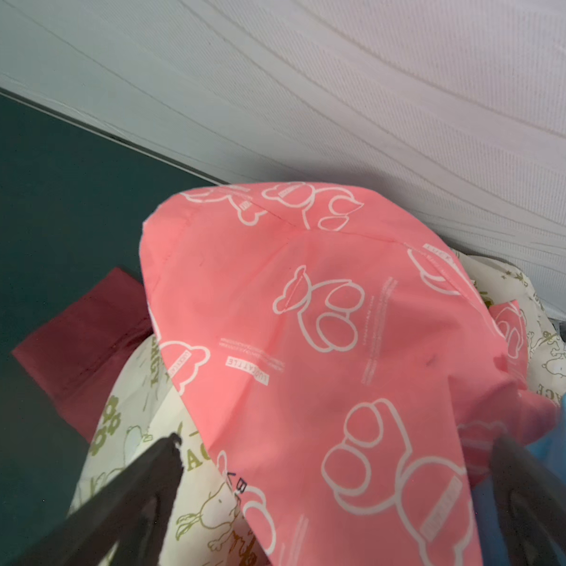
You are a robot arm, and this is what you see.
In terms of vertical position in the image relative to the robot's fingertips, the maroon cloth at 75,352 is further up.
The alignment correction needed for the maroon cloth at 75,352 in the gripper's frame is 20.2cm to the left and 8.2cm down.
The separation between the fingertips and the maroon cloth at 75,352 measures 26.2cm.
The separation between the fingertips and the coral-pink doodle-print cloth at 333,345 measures 6.7cm.
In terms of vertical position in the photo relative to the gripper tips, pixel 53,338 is further up.
